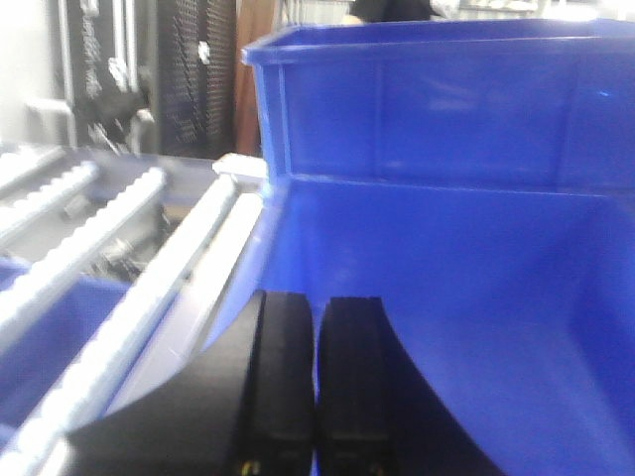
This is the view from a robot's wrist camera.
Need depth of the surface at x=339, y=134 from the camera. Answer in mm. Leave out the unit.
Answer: 512
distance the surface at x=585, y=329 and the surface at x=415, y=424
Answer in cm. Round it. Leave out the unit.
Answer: 51
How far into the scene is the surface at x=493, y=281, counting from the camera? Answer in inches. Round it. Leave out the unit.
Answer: 21
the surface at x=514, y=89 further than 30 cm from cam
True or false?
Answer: True.
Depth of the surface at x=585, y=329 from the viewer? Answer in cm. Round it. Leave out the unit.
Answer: 50
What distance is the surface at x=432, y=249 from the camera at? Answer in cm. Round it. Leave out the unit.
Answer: 53
